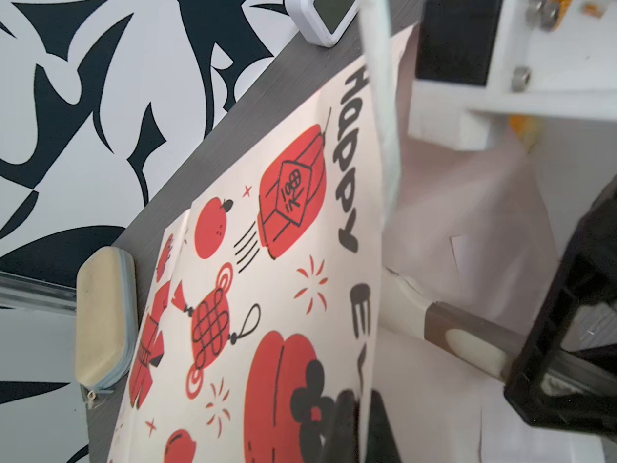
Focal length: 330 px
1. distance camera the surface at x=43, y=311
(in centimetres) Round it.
62
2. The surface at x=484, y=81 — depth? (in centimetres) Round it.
9
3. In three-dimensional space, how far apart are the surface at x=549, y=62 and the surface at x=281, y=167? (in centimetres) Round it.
12
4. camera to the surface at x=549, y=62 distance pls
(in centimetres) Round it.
8
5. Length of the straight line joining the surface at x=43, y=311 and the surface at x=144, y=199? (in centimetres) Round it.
23
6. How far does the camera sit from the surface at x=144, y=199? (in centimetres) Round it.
62
